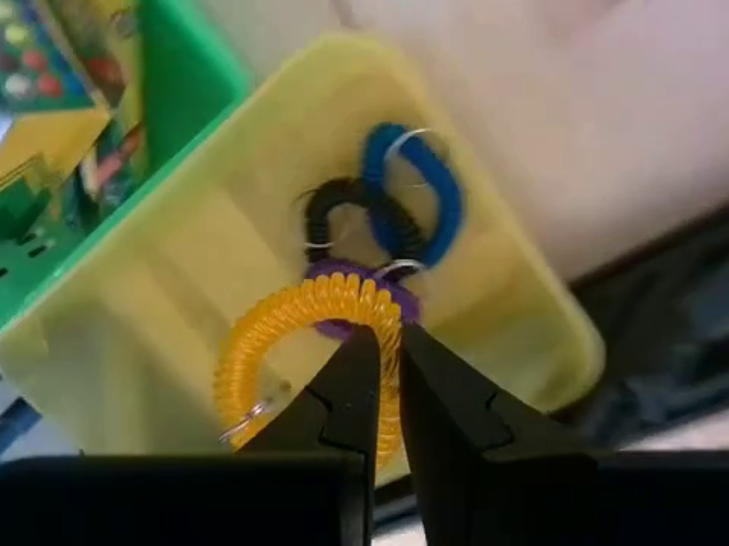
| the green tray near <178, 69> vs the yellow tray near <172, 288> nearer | the green tray |
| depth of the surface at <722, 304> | 0.167 m |
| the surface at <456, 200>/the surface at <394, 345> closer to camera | the surface at <394, 345> |
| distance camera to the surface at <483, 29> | 0.174 m |
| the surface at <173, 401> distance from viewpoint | 0.250 m |
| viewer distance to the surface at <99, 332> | 0.234 m |
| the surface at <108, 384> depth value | 0.220 m |
